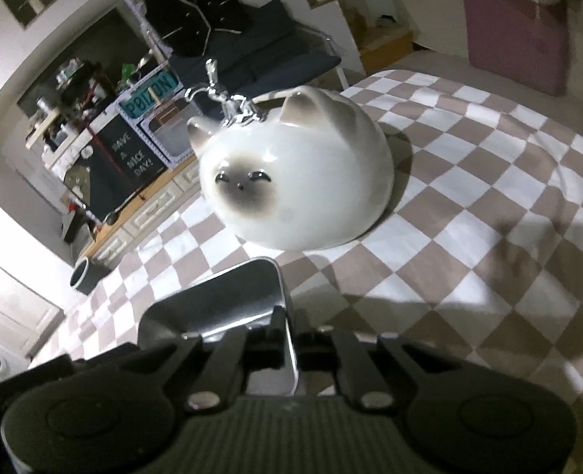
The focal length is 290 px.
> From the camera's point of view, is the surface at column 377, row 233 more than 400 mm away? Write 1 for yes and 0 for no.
0
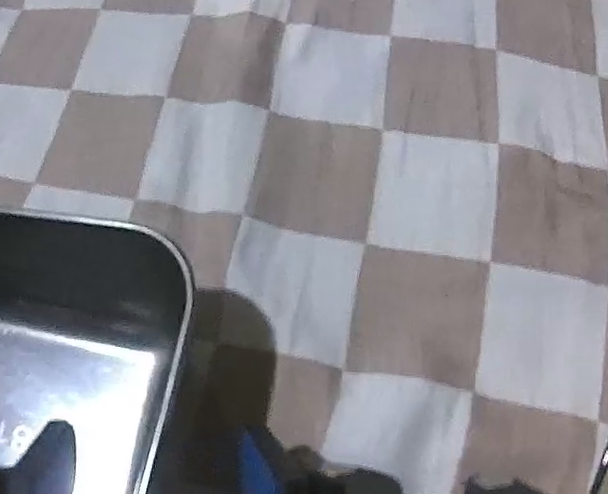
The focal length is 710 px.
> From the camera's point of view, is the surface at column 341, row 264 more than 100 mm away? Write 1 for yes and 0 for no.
1
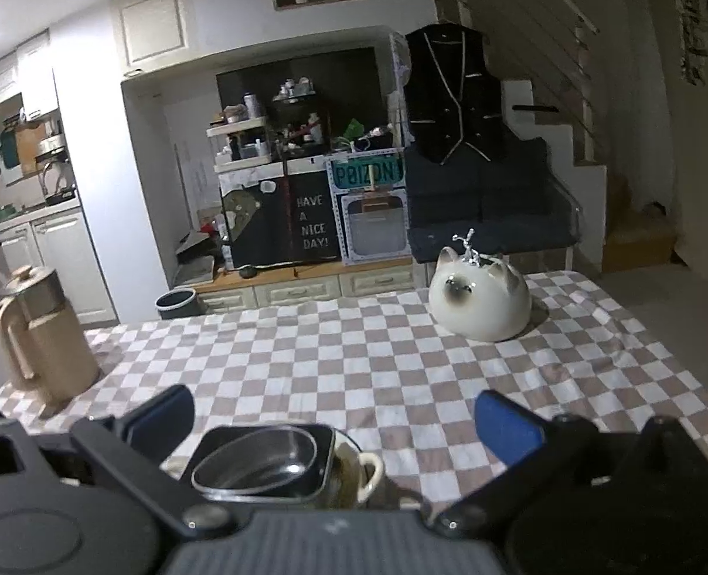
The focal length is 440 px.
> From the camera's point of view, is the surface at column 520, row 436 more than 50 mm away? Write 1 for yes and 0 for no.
1
